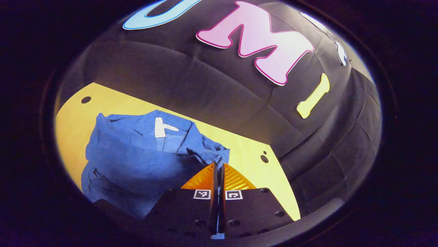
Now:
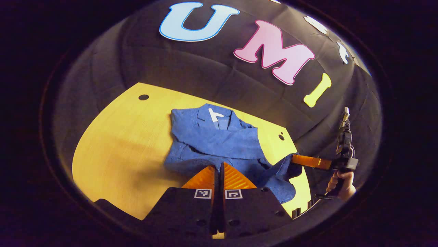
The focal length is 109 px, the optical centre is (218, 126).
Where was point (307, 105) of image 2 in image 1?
[300, 115]
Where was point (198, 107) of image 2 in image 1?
[141, 115]
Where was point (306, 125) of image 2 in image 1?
[295, 140]
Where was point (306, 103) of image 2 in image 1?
[299, 112]
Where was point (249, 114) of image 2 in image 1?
[219, 128]
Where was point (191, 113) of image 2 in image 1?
[128, 121]
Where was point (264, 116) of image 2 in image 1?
[241, 131]
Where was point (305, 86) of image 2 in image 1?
[300, 90]
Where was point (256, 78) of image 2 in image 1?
[228, 73]
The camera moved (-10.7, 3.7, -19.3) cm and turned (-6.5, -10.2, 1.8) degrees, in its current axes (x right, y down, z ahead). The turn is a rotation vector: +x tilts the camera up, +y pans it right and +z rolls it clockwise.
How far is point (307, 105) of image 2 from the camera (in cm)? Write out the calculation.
Match in image 1: (300, 115)
Lens distortion: too large to triangulate
Depth by eye ~ 55.4 cm
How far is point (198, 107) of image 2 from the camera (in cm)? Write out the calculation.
Match in image 1: (141, 115)
Lens distortion: too large to triangulate
Depth by eye ~ 53.9 cm
